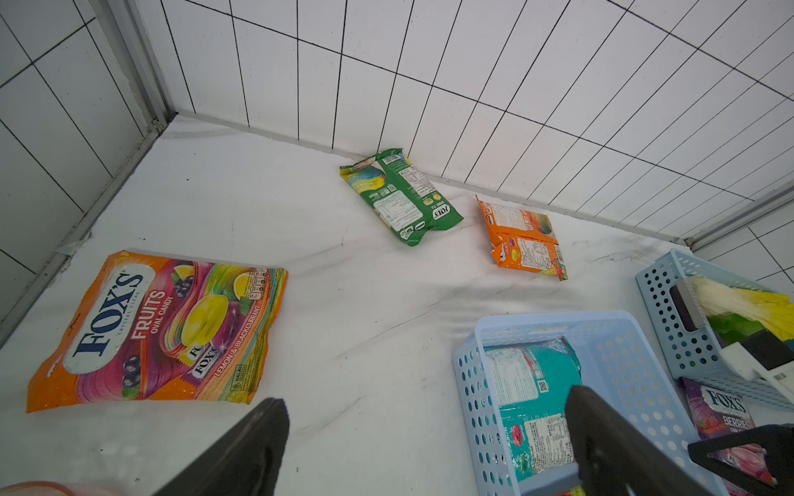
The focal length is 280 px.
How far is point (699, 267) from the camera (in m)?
0.531
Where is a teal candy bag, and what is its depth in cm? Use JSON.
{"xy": [536, 370], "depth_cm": 33.5}
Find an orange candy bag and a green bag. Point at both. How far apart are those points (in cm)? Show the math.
Orange candy bag: pixel (525, 243), depth ~ 47.4 cm
Green bag: pixel (390, 183), depth ~ 45.1 cm
Gap across the image ~ 24.5 cm
Depth gap = 47.4 - 45.1 = 2.3 cm
Total distance = sqrt(gap across the image**2 + depth gap**2) = sqrt(24.5**2 + 2.3**2) = 24.6 cm
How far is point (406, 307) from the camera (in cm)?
36.9
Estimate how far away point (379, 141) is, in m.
0.483
